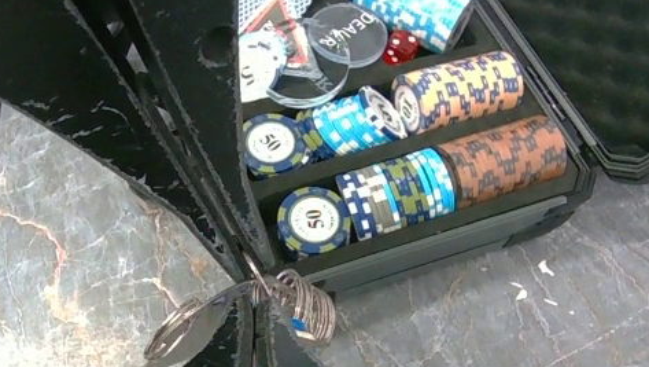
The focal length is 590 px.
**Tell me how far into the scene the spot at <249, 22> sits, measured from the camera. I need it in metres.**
0.390 metres.

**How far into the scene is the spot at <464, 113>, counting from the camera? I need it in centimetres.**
36.2 centimetres.

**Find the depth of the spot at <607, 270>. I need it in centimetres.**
38.4 centimetres.

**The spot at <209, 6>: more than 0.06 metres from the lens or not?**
Yep.

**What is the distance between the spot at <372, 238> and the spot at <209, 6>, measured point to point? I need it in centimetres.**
23.2 centimetres.

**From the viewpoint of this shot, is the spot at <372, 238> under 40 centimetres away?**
Yep.

